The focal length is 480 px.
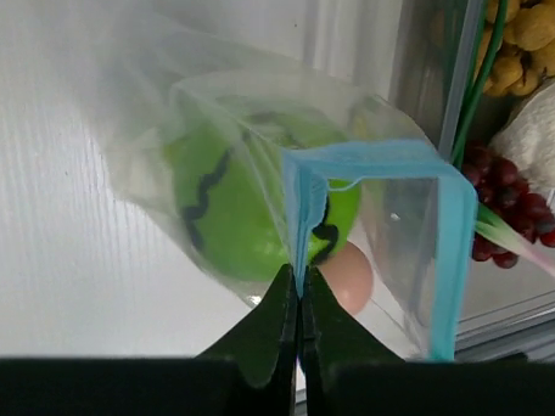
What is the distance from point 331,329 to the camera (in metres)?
0.092

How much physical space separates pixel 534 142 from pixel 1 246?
0.375 m

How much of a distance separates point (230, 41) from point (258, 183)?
0.148 m

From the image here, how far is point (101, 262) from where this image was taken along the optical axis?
0.308 m

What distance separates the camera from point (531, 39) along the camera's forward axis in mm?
289

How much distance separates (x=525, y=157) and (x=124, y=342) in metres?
0.334

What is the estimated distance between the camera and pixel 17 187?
0.887ft

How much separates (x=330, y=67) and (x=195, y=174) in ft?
0.557

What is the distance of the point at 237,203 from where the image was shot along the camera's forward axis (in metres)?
0.180

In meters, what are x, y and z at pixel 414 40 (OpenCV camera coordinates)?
(0.102, -0.124, 0.348)

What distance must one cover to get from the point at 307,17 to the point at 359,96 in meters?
0.069

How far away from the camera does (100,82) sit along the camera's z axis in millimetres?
268

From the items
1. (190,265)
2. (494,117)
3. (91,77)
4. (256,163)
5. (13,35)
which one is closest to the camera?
(256,163)

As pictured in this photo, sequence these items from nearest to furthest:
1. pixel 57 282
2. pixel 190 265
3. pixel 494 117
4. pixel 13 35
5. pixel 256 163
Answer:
pixel 256 163 → pixel 13 35 → pixel 57 282 → pixel 190 265 → pixel 494 117

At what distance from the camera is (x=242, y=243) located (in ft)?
0.584

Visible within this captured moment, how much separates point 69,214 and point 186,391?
0.282m

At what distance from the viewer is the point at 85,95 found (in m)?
0.268

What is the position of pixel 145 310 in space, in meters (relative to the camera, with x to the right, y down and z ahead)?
(-0.091, 0.072, 0.335)

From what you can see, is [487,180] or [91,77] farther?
[487,180]

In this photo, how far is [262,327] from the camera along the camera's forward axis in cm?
9.3

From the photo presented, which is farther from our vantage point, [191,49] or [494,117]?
[494,117]

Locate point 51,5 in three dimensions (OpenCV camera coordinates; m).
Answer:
(-0.113, -0.102, 0.246)

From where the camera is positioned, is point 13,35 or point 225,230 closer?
point 225,230
